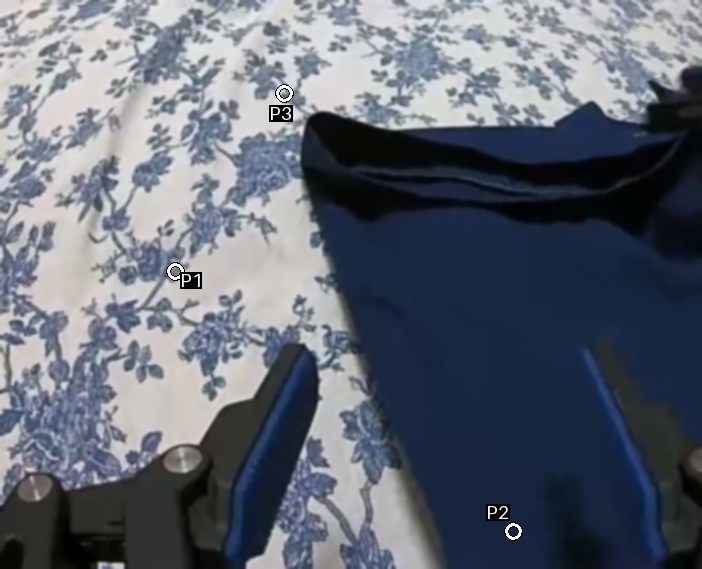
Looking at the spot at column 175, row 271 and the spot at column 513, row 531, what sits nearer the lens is the spot at column 513, row 531.
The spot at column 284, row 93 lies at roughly 35.5 centimetres from the camera.
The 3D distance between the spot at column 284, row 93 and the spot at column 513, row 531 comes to 30.7 centimetres.
